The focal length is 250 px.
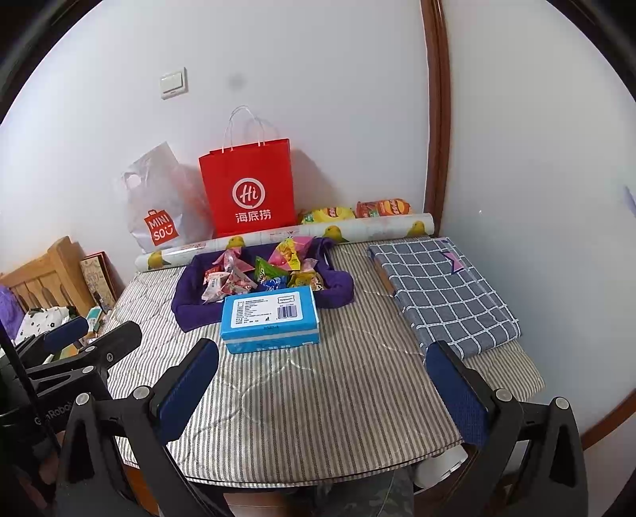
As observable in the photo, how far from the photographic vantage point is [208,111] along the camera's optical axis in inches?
21.00

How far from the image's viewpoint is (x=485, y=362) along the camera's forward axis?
32.8cm

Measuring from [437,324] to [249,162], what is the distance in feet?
1.764

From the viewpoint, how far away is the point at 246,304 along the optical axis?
39.3cm

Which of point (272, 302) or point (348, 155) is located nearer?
point (272, 302)

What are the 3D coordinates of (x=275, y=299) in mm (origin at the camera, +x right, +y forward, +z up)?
(-80, 400, -48)

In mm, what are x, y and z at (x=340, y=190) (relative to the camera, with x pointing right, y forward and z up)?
(55, 747, 253)

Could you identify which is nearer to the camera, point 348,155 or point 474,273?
point 474,273

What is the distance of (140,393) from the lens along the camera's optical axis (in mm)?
61

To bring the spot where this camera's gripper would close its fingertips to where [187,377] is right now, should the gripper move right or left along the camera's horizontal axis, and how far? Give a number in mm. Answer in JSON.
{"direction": "left", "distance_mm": 56}

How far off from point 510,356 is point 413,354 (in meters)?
0.194

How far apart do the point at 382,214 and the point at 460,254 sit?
27.1 centimetres

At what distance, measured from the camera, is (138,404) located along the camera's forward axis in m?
0.056

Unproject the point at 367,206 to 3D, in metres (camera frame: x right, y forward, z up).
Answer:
(0.135, 0.720, 0.193)

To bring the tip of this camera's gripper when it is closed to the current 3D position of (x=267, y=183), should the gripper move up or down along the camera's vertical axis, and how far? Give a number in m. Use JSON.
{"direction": "up", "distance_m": 0.251}

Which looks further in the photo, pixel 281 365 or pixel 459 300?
pixel 459 300

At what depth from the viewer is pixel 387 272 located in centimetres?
48.0

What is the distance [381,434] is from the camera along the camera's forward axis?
0.263 m

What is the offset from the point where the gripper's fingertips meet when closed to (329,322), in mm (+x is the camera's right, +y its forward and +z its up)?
(9, 306, -57)

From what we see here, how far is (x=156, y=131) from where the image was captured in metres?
0.521

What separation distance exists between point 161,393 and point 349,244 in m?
0.619

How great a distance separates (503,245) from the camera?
0.507 meters

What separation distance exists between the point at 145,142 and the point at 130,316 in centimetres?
52.0

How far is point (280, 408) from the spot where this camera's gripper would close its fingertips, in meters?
0.240

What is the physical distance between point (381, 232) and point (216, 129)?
558 mm

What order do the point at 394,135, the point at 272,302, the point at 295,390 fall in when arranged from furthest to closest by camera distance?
the point at 394,135, the point at 272,302, the point at 295,390

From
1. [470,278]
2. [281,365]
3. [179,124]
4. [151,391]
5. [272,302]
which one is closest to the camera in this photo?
[151,391]
